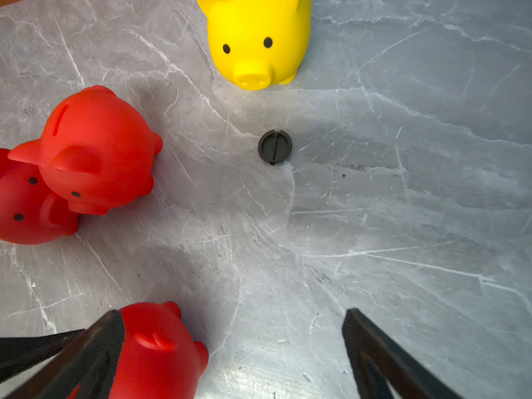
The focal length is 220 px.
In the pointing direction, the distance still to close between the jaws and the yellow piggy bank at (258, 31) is 15.5 cm.
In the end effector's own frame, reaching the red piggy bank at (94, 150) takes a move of 12.5 cm to the left, 3.2 cm up and 13.2 cm forward.
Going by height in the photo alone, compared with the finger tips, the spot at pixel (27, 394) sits lower.
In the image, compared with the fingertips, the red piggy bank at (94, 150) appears higher.
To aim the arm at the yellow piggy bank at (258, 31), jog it 1.9 cm to the right and 11.8 cm up.
